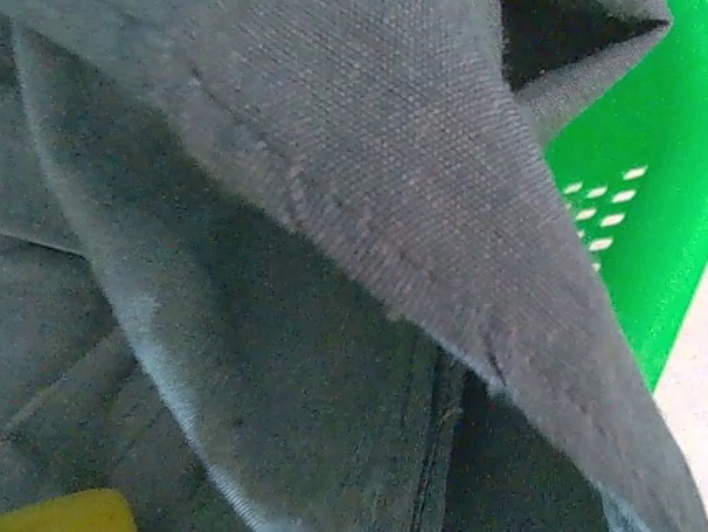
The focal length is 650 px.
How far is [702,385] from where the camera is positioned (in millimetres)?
243

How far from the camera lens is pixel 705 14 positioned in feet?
0.506

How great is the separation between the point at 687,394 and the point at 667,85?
13.8 cm

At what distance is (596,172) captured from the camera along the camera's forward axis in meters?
0.162

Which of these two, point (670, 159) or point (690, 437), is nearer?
point (670, 159)

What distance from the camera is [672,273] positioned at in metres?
0.136

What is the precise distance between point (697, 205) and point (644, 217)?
0.46 inches

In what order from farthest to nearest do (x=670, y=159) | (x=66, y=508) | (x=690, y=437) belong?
(x=690, y=437) → (x=670, y=159) → (x=66, y=508)

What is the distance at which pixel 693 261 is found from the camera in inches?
5.37

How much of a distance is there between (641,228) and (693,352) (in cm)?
12.9

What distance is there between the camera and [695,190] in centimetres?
14.2

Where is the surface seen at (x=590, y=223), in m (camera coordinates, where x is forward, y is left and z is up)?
(0.156, -0.059, 0.010)

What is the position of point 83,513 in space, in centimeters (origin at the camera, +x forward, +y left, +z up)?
(8.6, 3.5, -3.2)

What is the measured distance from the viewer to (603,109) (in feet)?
0.548

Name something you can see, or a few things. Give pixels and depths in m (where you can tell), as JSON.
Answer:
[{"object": "grey shirt", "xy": [306, 133]}, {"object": "green basket", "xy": [700, 133], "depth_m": 0.148}]

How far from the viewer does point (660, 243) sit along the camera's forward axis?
0.140 m
